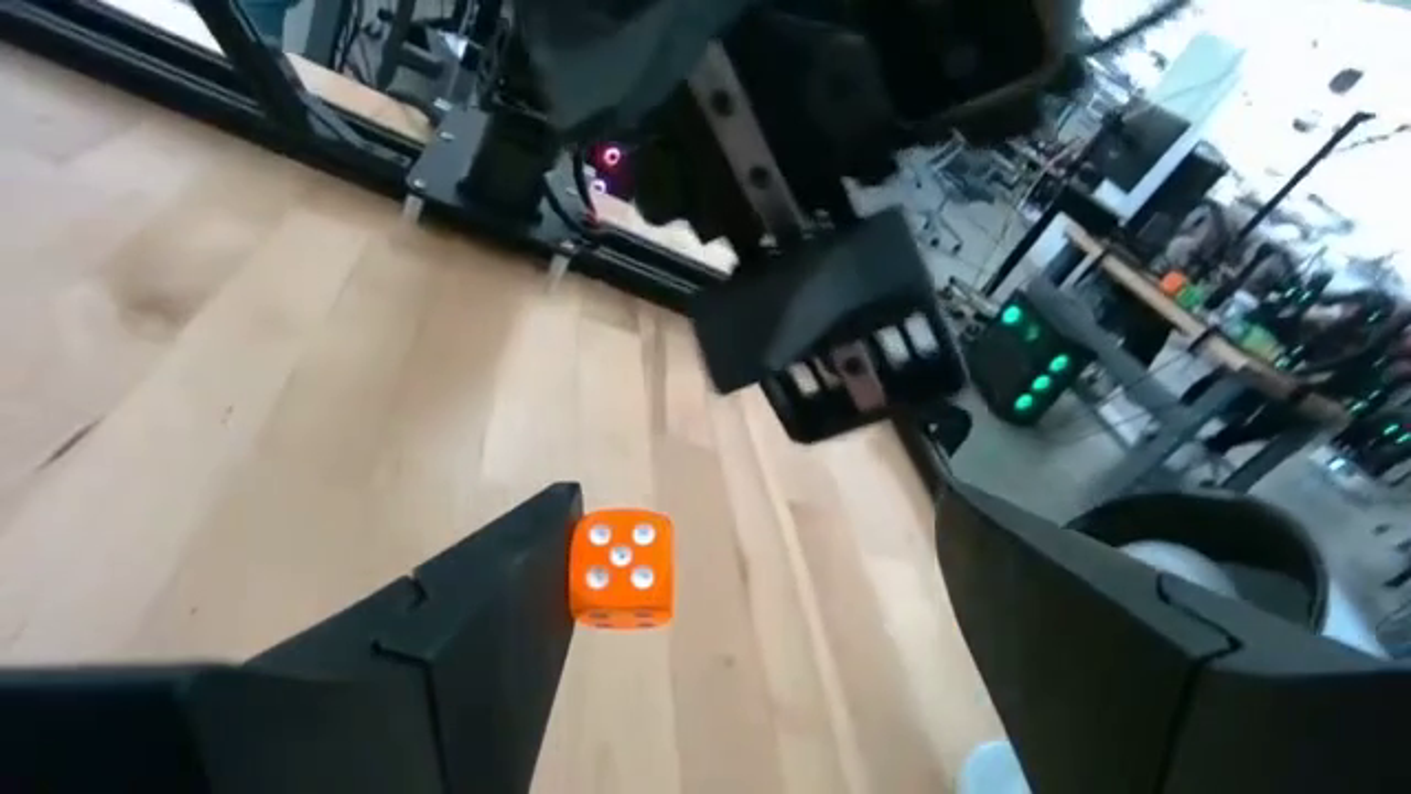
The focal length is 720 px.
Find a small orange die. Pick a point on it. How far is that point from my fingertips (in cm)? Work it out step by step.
Where the fingertips would meet: pixel (772, 516), depth ≈ 10.9 cm
Small orange die: pixel (620, 552), depth ≈ 9.8 cm
Forward = object depth − fingertip depth = 9.8 − 10.9 = -1.1 cm
Right of the fingertips ≈ -2.2 cm
Down from the fingertips ≈ 0.3 cm
Total distance = √(forward² + right² + down²) = √((-1.1)² + (-2.2)² + 0.3²) = 2.5 cm
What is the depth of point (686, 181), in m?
0.198
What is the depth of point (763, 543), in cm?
40.7
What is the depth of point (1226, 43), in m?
3.634
